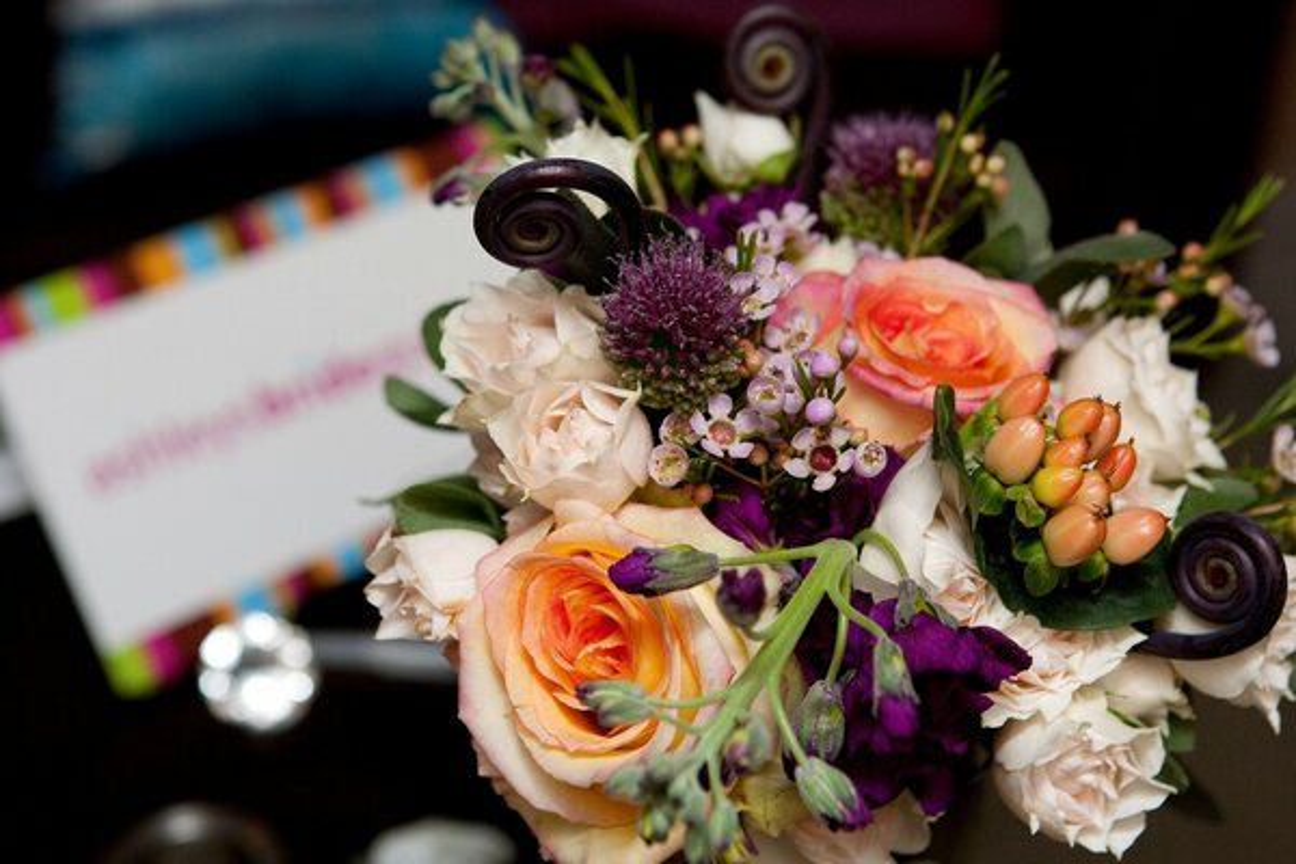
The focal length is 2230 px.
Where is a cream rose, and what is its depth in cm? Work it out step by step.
Position in the image: (1081, 774)
Endpoints: (994, 752), (1167, 795)
Apparent size = √((1167 - 994)² + (795 - 752)²) = 178 px
Actual size ≈ 3.8 cm
Distance from the camera = focal length × actual size / apparent size = 2230 × 3.8 / 178 = 47.6 cm
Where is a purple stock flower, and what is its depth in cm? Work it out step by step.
Position in the image: (908, 722)
Endpoints: (895, 601), (929, 815)
Apparent size = √((929 - 895)² + (815 - 601)²) = 217 px
Actual size ≈ 4.3 cm
Distance from the camera = focal length × actual size / apparent size = 2230 × 4.3 / 217 = 44.2 cm
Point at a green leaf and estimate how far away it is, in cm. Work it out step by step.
Position in the image: (1072, 595)
Endpoints: (977, 560), (1173, 605)
Apparent size = √((1173 - 977)² + (605 - 560)²) = 201 px
Actual size ≈ 4.3 cm
Distance from the camera = focal length × actual size / apparent size = 2230 × 4.3 / 201 = 47.7 cm
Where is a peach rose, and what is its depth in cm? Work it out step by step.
Position in the image: (942, 331)
Endpoints: (847, 316), (1055, 346)
Apparent size = √((1055 - 847)² + (346 - 316)²) = 210 px
Actual size ≈ 4.6 cm
Distance from the camera = focal length × actual size / apparent size = 2230 × 4.6 / 210 = 48.8 cm
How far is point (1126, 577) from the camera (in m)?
0.475
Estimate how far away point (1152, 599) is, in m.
0.472
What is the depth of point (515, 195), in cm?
46.4
